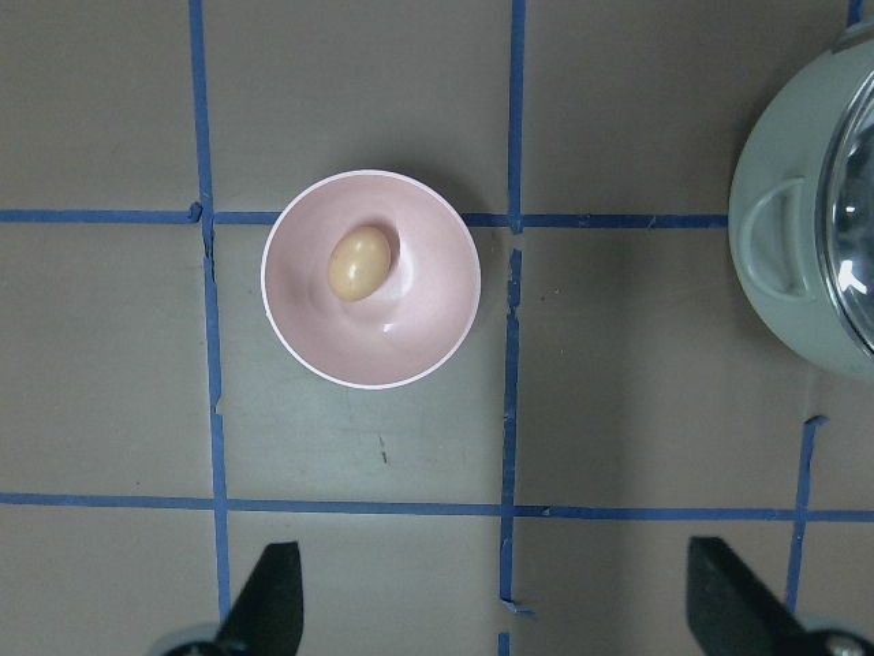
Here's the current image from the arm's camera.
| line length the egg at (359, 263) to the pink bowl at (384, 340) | 6.4 centimeters |
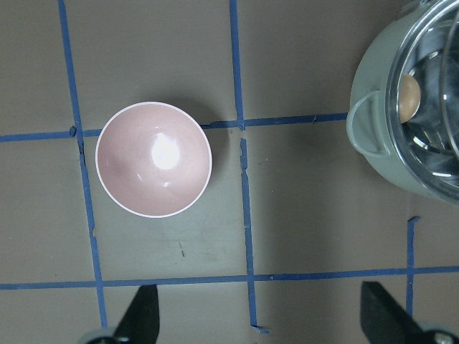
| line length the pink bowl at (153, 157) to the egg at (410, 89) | 34.4 centimeters |
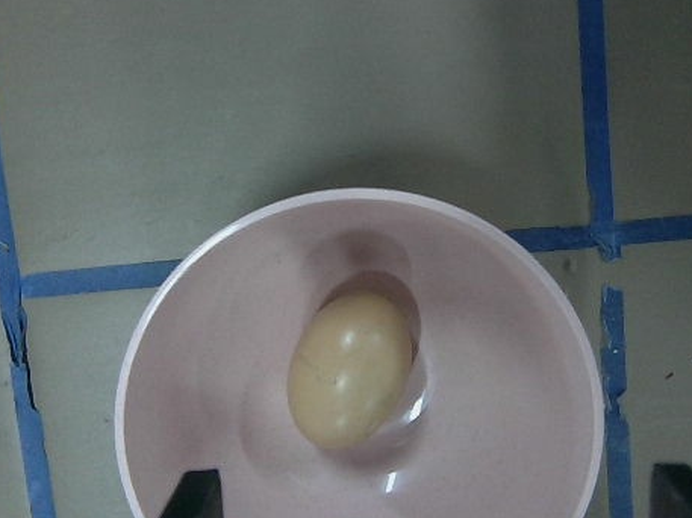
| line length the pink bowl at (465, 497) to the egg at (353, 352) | 6.5 centimeters |
